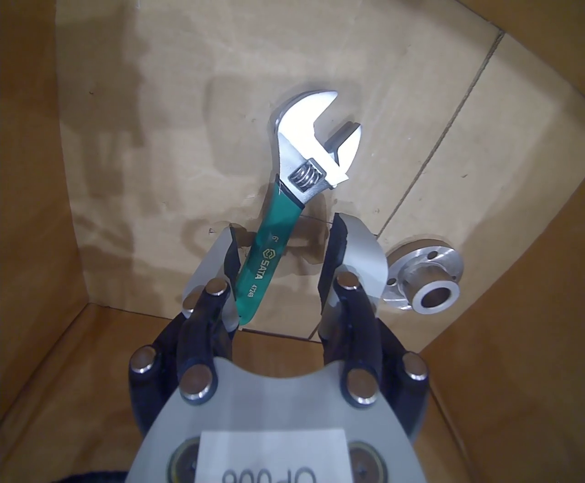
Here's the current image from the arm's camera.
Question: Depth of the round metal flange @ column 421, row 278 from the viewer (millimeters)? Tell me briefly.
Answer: 133 millimetres from the camera.

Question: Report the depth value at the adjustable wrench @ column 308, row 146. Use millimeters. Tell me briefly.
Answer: The adjustable wrench @ column 308, row 146 sits about 97 millimetres away.

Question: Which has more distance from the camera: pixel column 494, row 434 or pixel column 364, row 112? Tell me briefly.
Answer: Pixel column 494, row 434 sits farther back.

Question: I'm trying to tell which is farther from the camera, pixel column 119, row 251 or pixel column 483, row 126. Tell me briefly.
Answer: Pixel column 119, row 251 is the farther one.

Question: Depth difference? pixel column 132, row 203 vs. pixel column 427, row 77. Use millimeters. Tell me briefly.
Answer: Around 29 millimetres deeper.

